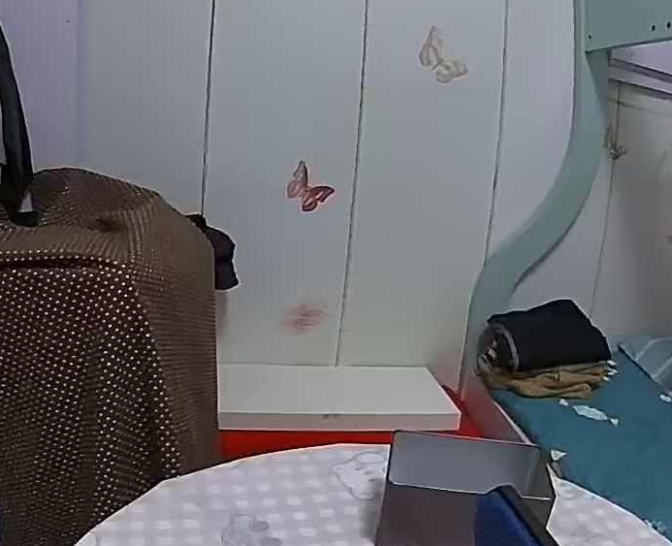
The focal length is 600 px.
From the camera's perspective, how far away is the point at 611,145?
1.641m

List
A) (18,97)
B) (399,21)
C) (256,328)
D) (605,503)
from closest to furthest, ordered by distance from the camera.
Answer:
(605,503) → (18,97) → (399,21) → (256,328)

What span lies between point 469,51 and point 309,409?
1.035 m

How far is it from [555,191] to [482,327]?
1.459 feet

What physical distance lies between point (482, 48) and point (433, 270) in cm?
63.4

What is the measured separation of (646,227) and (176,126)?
4.703 feet

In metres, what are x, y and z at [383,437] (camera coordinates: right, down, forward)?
(0.119, 0.387, 1.378)

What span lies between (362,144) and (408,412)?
2.284 feet

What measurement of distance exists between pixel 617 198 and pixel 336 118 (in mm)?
891

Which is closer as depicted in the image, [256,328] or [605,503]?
[605,503]

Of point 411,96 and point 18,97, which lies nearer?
point 18,97

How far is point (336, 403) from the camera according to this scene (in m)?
1.433

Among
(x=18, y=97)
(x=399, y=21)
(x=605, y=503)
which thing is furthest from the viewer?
(x=399, y=21)

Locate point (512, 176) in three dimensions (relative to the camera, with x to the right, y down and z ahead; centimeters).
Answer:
(50.4, -27.3, 162.7)

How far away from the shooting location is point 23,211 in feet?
4.309

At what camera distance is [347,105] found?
1.526 meters

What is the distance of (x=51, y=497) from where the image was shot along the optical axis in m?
0.830

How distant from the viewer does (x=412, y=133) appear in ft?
5.135

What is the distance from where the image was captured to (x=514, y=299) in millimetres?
1697

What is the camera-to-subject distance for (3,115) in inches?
46.45

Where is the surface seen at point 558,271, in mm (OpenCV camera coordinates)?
(667, -15, 1699)

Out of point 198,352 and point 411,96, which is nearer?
point 198,352

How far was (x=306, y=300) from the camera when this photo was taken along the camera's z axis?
1629 millimetres
